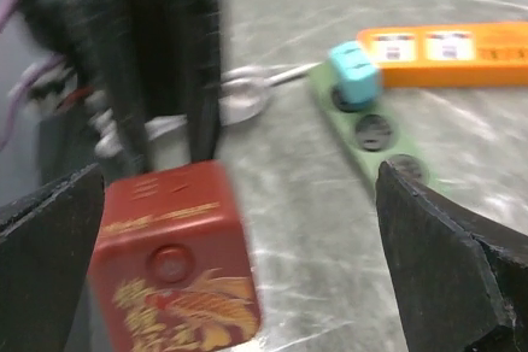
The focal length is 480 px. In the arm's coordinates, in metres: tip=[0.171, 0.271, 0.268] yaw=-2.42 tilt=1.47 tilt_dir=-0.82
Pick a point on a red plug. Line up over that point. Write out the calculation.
Red plug: at (170, 276)
Where the gripper would land: (327, 329)
Gap right in the picture ≈ -0.032 m
Gap up in the picture ≈ -0.021 m (as if seen from straight overhead; perspective puts the point's pixel above the landing spot)
Picture right, in the arm's axes = (cos(yaw), sin(yaw)) = (cos(-2.42), sin(-2.42)) = (-0.751, -0.661)
Picture up, in the arm's axes = (-sin(yaw), cos(yaw)) = (0.661, -0.751)
Move = gap right × picture right + gap up × picture up = -0.032 × (-0.751, -0.661) + (-0.021) × (0.661, -0.751) = (0.010, 0.037) m
New position = tip + move = (0.171, 0.271) + (0.010, 0.037) = (0.181, 0.308) m
Length of the move = √(0.010² + 0.037²) = 0.038 m
Lined up before the move (within 0.02 m)? 0.038 ≥ 0.02, so no
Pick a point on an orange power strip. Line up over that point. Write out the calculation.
Orange power strip: at (492, 53)
Where the gripper would land: (327, 329)
Gap right in the picture ≈ 0.168 m
Gap up in the picture ≈ 0.216 m
Picture right, in the arm's axes = (cos(yaw), sin(yaw)) = (cos(-2.42), sin(-2.42)) = (-0.751, -0.661)
Picture up, in the arm's axes = (-sin(yaw), cos(yaw)) = (0.661, -0.751)
Move = gap right × picture right + gap up × picture up = 0.168 × (-0.751, -0.661) + 0.216 × (0.661, -0.751) = (0.017, -0.273) m
New position = tip + move = (0.171, 0.271) + (0.017, -0.273) = (0.188, -0.002) m
Length of the move = √(0.017² + (-0.273)²) = 0.274 m
Lined up before the move (within 0.02 m)? 0.274 ≥ 0.02, so no
